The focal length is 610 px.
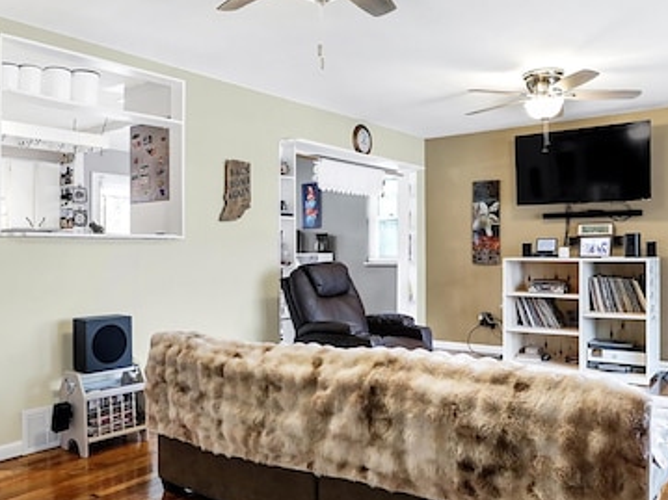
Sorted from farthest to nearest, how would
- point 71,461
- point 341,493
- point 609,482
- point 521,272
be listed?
point 521,272 → point 71,461 → point 341,493 → point 609,482

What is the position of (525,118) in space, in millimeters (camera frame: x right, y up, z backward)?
(1835, 1275, -6012)

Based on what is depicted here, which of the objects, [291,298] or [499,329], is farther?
[499,329]

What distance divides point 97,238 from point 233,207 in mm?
1139

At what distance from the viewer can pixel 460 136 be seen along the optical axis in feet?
22.2

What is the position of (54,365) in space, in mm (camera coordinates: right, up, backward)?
(-1631, -673, -3442)

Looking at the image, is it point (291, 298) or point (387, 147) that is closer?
point (291, 298)

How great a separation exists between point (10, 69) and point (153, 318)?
1.75m

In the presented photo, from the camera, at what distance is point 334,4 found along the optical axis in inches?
126

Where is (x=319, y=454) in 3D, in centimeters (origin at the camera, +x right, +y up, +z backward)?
(-6, -72, -213)

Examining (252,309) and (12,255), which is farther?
(252,309)

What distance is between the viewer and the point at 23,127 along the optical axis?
386 cm

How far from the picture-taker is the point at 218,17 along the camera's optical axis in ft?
10.9

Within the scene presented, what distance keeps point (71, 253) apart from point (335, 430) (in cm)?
222

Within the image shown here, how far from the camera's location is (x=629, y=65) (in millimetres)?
4366

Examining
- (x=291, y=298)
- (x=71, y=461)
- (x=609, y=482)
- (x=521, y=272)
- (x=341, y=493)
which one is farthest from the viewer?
(x=521, y=272)

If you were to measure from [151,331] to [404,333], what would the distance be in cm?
188

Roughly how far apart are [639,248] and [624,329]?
790mm

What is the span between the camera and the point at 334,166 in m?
5.80

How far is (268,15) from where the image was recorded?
3324mm

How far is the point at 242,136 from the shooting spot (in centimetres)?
467

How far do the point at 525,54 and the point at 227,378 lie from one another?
2965mm

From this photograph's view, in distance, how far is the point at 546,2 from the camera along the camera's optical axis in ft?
10.6
